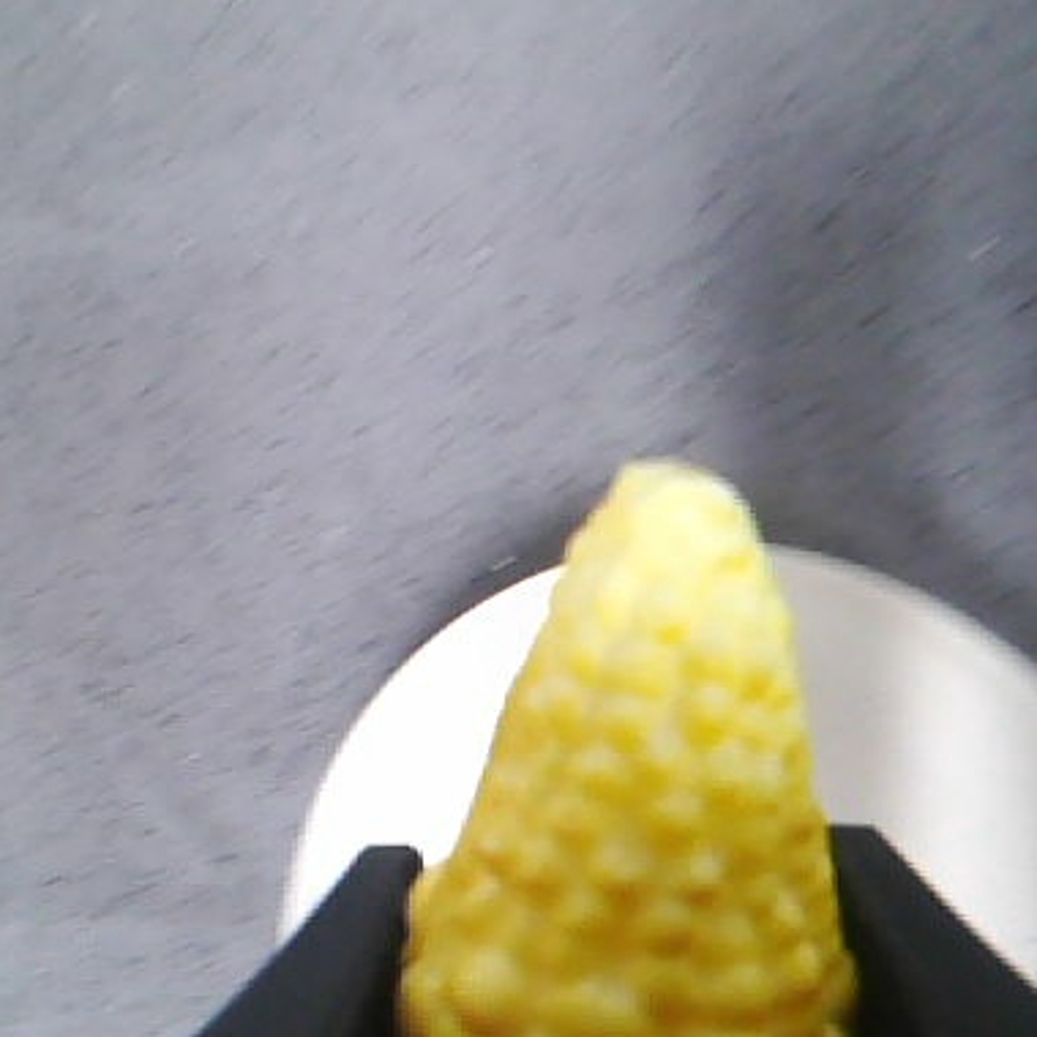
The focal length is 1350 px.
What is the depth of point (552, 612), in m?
0.102
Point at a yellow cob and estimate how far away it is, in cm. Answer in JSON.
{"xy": [626, 1000], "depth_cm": 8.8}
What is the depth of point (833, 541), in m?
0.281
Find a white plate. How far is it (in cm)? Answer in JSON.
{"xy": [953, 746], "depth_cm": 25.7}
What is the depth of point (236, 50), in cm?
34.8
